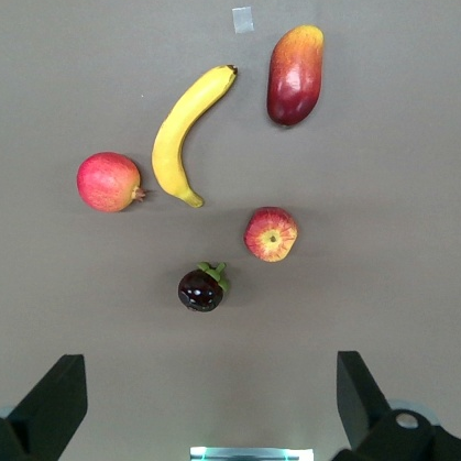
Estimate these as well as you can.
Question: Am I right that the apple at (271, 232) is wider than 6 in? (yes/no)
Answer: no

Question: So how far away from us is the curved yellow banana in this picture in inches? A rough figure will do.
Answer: 21

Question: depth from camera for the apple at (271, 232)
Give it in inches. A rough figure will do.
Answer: 21

